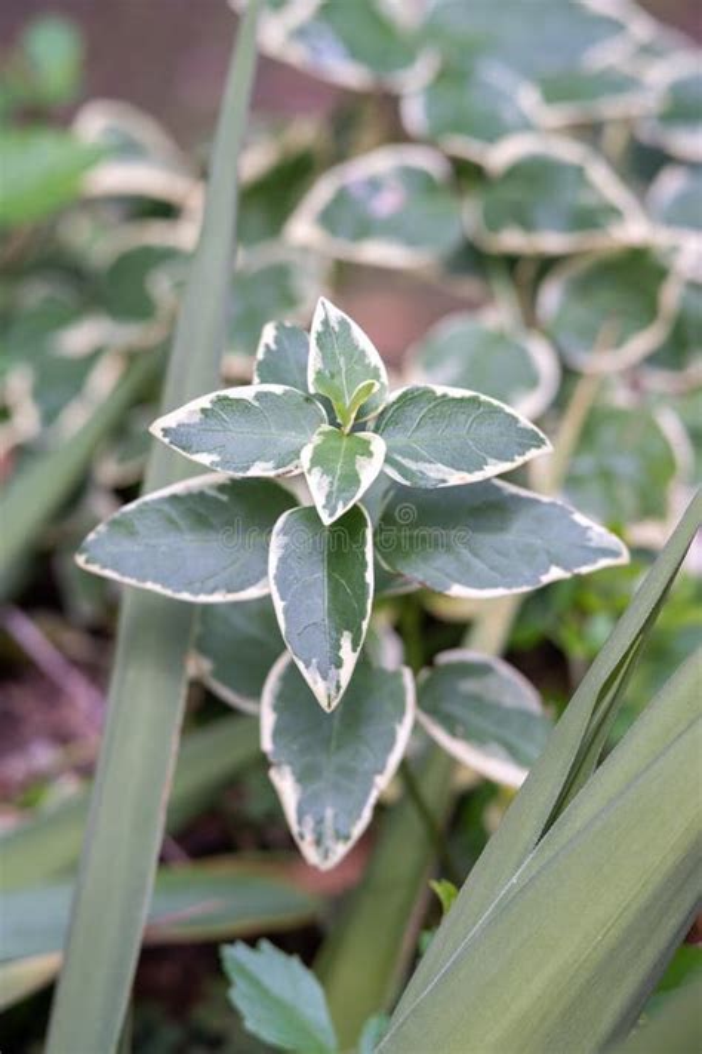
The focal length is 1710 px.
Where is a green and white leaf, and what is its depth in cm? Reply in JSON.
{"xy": [490, 540], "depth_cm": 33.5}
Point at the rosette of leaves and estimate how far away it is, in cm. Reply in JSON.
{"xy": [336, 552], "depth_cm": 32.2}
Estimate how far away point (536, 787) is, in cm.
29.5
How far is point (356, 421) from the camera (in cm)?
33.4
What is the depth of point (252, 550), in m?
0.336
